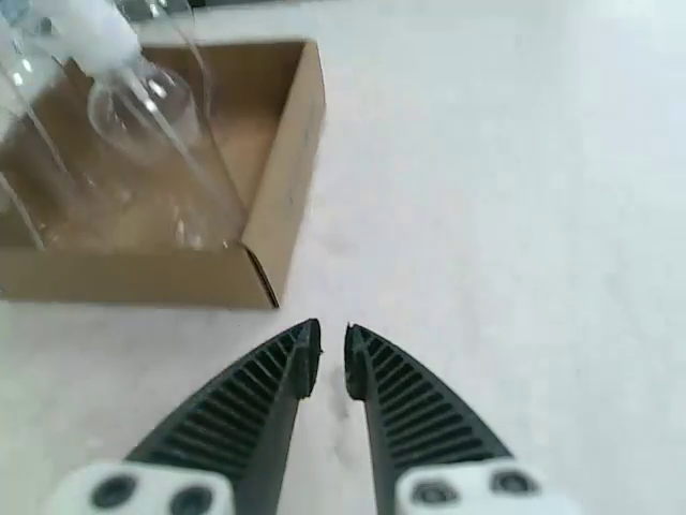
range to the spot at (475, 160): 296 millimeters
depth excess of the spot at (440, 88) over the spot at (325, 285): 98 millimeters
the spot at (56, 299) depth beyond the spot at (348, 442): 59 millimeters
viewer distance to the spot at (24, 462): 205 millimeters
the spot at (309, 79) camera distance: 297 millimeters
